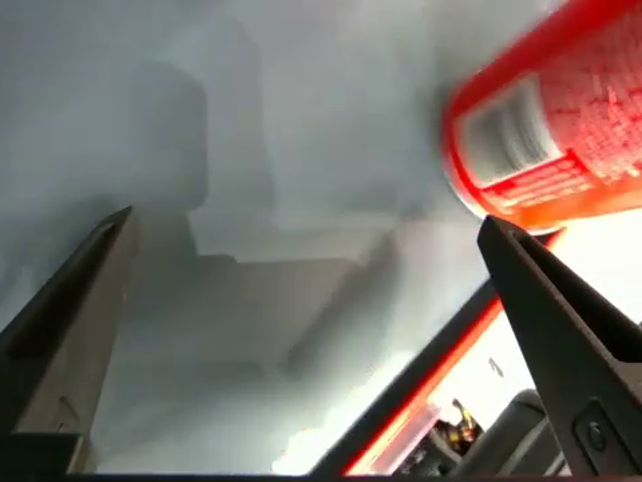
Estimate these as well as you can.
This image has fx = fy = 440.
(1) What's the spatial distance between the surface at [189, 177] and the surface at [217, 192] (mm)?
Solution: 11 mm
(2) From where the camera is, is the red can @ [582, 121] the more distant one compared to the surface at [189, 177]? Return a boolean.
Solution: false
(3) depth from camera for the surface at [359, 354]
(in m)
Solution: 0.156 m
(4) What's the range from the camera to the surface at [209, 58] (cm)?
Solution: 15.4 cm
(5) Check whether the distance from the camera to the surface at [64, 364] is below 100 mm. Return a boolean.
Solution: true
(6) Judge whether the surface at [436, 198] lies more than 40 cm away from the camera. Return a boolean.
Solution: false
